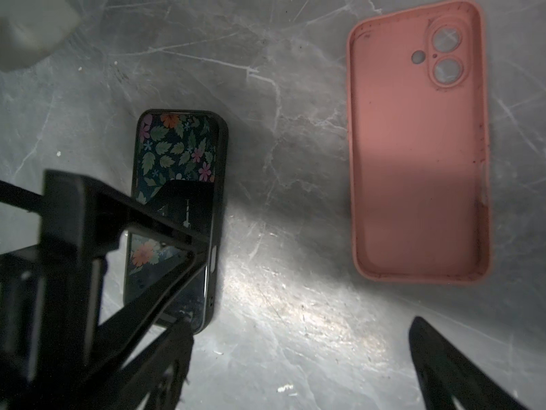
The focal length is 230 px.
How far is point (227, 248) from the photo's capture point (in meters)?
0.176

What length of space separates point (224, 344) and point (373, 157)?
16.4 centimetres

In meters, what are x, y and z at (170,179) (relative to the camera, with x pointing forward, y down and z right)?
(0.178, -0.018, -0.074)

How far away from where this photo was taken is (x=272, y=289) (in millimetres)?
164

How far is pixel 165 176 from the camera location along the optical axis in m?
0.179

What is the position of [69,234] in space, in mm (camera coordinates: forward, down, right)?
(70, 8, -55)

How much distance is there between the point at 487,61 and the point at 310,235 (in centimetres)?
14.4

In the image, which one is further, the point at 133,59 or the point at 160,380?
the point at 133,59

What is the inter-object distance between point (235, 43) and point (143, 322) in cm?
17.4

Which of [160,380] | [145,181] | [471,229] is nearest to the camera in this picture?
[160,380]

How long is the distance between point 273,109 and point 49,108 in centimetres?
21.8

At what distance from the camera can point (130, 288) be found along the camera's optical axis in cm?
19.3

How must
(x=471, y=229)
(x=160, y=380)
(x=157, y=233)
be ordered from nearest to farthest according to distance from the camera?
(x=160, y=380) → (x=157, y=233) → (x=471, y=229)

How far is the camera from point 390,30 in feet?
0.444

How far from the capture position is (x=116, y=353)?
0.080m

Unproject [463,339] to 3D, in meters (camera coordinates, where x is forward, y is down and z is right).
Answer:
(0.125, 0.075, 0.112)

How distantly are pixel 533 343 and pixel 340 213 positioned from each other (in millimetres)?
125

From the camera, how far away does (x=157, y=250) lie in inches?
7.29

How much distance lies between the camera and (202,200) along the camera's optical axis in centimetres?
16.9

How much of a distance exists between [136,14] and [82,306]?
22.7cm

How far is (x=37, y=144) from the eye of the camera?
239 millimetres

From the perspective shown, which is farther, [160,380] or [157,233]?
[157,233]

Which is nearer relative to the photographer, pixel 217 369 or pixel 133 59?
pixel 217 369
